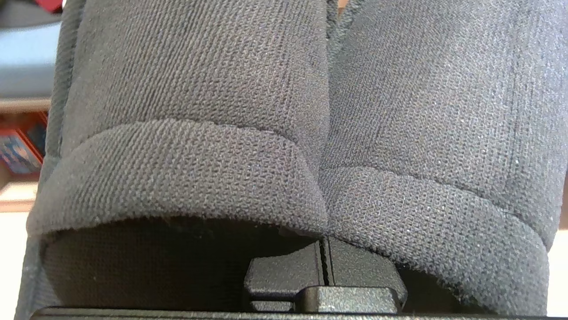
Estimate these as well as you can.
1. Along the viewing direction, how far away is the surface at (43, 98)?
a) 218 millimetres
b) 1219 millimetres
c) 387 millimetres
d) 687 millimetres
d) 687 millimetres
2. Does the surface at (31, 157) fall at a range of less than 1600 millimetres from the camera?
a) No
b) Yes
b) Yes
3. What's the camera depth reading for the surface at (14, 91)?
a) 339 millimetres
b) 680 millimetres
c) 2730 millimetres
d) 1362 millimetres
b) 680 millimetres
